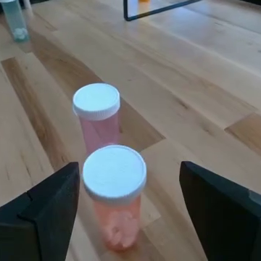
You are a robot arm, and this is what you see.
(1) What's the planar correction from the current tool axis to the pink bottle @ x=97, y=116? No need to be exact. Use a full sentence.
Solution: Along its own axes, the gripper should go toward the pink bottle @ x=97, y=116 by 2 centimeters to the left and 2 centimeters up.
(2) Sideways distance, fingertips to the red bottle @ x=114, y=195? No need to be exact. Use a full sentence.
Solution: The lateral shift required before the jaws line up with the red bottle @ x=114, y=195 is 1 centimeter to the left.
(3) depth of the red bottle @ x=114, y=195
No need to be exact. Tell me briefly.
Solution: The red bottle @ x=114, y=195 sits 9 centimeters from the camera.
